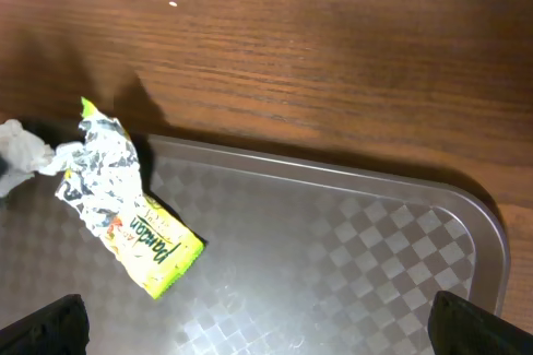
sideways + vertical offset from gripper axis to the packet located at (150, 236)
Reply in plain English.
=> Move the gripper 7.8cm left and 7.1cm down.
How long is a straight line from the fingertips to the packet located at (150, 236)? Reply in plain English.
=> approx 19.3cm
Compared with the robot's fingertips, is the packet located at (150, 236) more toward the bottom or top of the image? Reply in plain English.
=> The packet located at (150, 236) is nearer the top of the image than the robot's fingertips.
